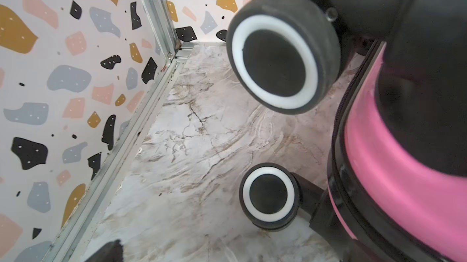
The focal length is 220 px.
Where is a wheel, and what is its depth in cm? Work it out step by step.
Location: (268, 189)
Opposite edges: (249, 219), (290, 173)
Apparent size = √((290 − 249)² + (219 − 173)²) = 62 px
True size ≈ 5.4 cm
Depth = focal length × true size ÷ apparent size = 220 × 5.4 ÷ 62 = 19.2 cm
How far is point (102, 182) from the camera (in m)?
0.294
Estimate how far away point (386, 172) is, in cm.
10.0
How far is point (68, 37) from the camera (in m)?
0.299
